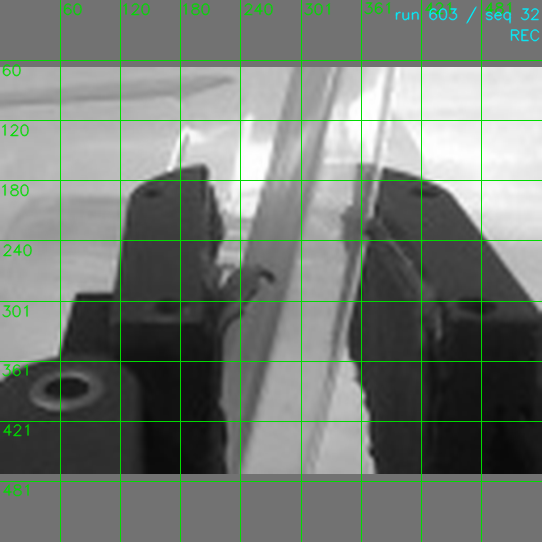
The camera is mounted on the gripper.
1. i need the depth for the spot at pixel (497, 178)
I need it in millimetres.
161 mm from the camera.
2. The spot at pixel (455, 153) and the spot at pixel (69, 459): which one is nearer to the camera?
Pretty sure it's the spot at pixel (69, 459).
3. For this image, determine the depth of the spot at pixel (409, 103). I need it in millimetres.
About 183 mm.
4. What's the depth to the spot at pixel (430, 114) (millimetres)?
It's 178 mm away.
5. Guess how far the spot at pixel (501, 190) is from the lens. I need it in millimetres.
Close to 159 mm.
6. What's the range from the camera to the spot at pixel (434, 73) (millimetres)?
I'd estimate 184 mm.
